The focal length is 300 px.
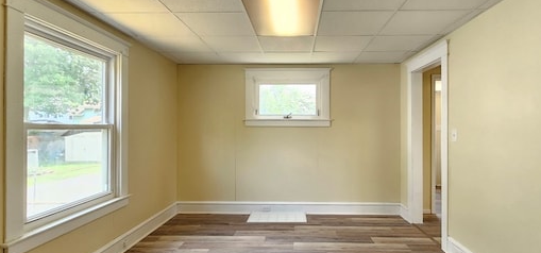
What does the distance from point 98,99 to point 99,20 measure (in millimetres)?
693

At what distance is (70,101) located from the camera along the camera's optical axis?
2.46 meters

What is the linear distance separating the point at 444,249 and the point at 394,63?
2.54m

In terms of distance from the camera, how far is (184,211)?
4452 millimetres

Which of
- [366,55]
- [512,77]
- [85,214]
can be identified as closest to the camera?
[512,77]

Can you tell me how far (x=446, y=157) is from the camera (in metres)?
2.89

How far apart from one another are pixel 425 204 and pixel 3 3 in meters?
4.97

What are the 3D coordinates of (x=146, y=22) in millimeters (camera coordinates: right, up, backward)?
(-1105, 921, -2763)

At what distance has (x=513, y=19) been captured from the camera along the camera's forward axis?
2.04 m

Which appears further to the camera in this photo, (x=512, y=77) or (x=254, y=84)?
(x=254, y=84)

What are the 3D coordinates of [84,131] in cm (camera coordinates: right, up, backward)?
(-159, -5, -263)

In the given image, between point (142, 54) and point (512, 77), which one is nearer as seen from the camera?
point (512, 77)

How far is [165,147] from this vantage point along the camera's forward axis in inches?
160

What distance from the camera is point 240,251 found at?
9.88 feet

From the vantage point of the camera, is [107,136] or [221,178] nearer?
[107,136]

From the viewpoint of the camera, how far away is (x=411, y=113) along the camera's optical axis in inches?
154

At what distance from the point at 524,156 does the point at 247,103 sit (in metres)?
3.26

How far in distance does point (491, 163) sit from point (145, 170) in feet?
11.2

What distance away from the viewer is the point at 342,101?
170 inches

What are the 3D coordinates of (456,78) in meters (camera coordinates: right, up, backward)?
(1.76, 0.46, -2.77)

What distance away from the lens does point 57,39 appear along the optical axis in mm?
2333

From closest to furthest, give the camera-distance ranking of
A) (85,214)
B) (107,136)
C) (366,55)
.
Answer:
(85,214) → (107,136) → (366,55)

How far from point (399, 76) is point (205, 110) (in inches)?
113
